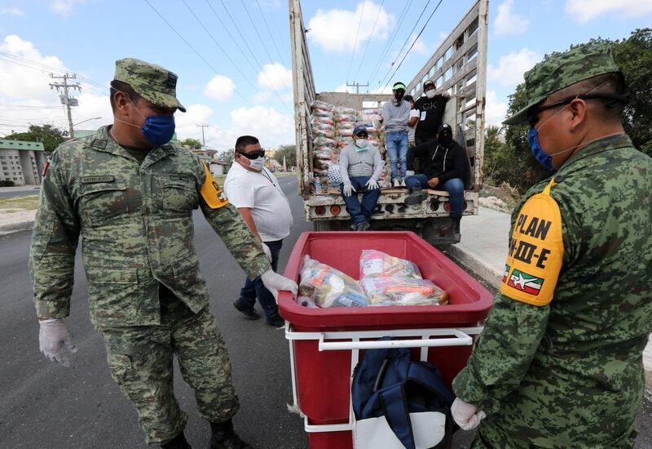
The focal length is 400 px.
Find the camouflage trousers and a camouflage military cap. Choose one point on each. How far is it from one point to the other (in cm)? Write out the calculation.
Camouflage trousers: at (156, 370), depth ≈ 129.4 cm
Camouflage military cap: at (564, 73), depth ≈ 85.8 cm
Difference in the image plane ≈ 131.6 cm
Depth difference = 129.4 - 85.8 = 43.6 cm
Total distance = √(difference in the image plane² + depth difference²) = √(131.6² + 43.6²) = 138.6 cm
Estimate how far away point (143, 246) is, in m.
1.230
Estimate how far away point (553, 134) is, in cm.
90.1
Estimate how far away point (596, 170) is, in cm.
81.7
